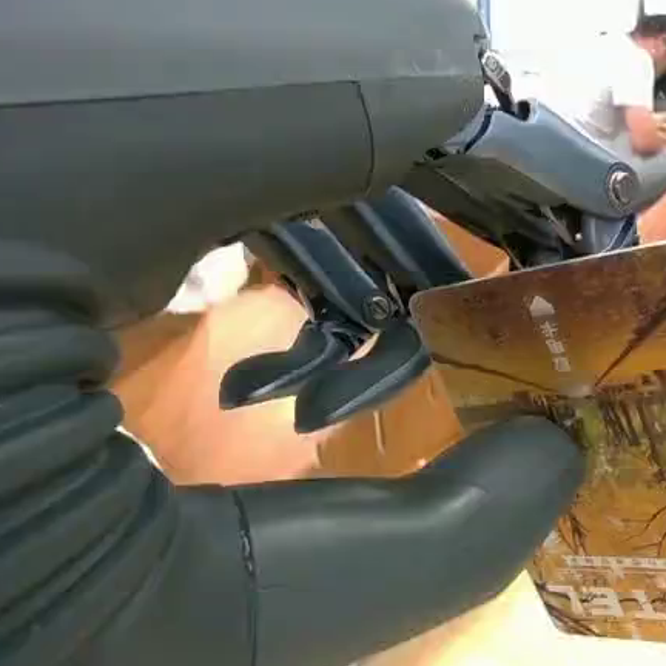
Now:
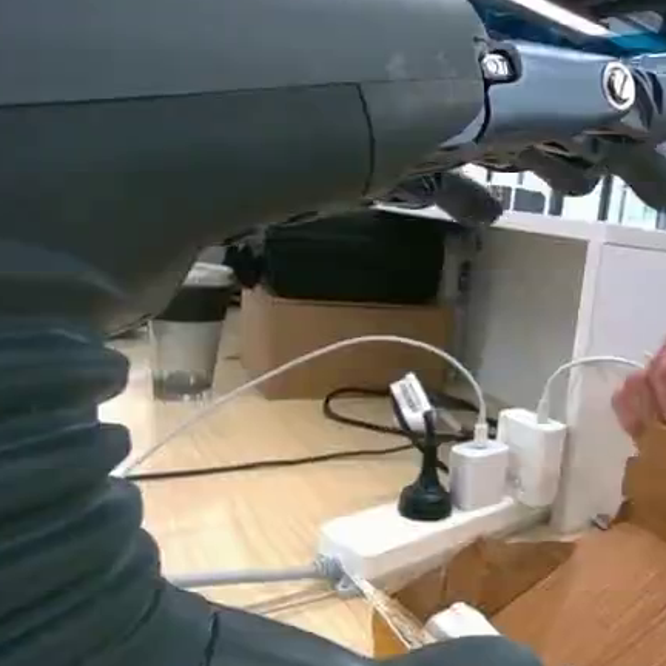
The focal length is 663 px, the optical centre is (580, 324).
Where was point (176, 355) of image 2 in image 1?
out of view
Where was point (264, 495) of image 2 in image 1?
out of view
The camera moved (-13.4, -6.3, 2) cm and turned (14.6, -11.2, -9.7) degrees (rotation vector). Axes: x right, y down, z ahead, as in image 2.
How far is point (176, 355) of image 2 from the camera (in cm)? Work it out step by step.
Same point in image 1: out of view, so can't triangulate
Estimated depth ≈ 72.6 cm
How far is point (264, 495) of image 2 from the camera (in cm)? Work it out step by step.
Same point in image 1: out of view, so can't triangulate
Estimated depth ≈ 52.5 cm
